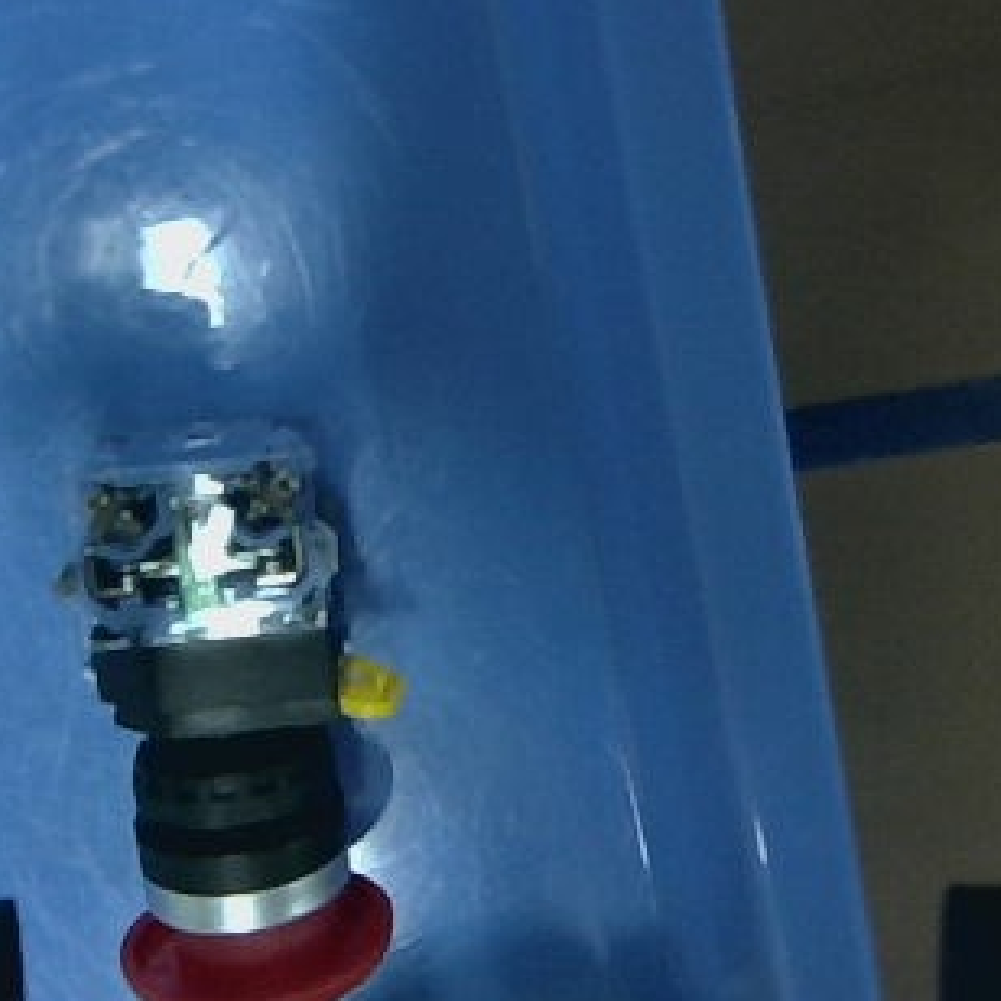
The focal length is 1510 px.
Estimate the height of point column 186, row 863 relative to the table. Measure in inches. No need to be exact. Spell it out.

One inch.

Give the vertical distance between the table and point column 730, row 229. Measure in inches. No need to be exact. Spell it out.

One inch.

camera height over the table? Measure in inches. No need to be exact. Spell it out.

Eight inches.

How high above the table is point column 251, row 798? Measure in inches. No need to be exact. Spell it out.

One inch.

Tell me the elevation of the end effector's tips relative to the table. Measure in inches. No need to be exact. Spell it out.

Three inches.

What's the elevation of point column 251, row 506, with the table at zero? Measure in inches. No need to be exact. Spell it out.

One inch.

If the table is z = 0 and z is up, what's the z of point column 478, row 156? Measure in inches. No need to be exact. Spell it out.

Zero inches.

